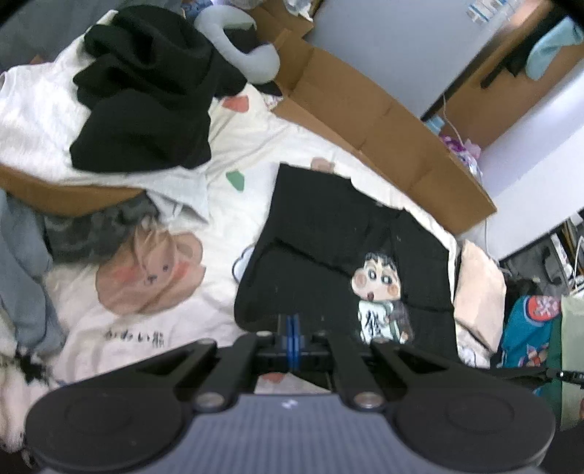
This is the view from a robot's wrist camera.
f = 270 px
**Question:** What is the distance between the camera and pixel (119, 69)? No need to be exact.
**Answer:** around 25 centimetres

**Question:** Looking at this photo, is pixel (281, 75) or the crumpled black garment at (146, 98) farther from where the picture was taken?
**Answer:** pixel (281, 75)

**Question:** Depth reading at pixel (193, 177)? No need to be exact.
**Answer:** around 47 centimetres

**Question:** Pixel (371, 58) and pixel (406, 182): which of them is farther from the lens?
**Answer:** pixel (406, 182)

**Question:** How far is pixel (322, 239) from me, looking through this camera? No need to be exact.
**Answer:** around 56 centimetres

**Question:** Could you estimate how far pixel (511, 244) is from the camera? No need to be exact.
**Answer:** around 70 centimetres

